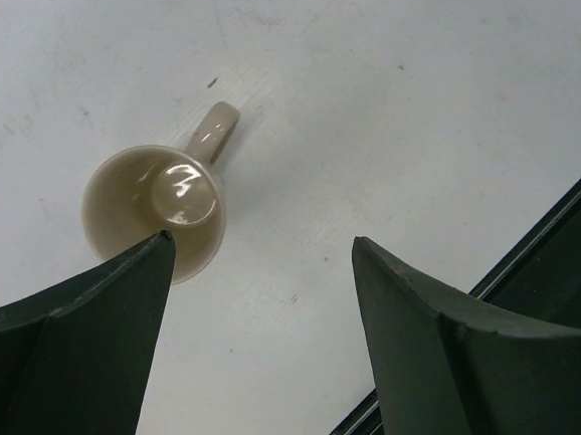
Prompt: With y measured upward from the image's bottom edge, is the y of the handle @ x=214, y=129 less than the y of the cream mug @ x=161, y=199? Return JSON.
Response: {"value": "no"}

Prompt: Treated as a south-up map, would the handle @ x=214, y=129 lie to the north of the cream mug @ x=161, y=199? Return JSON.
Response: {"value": "no"}

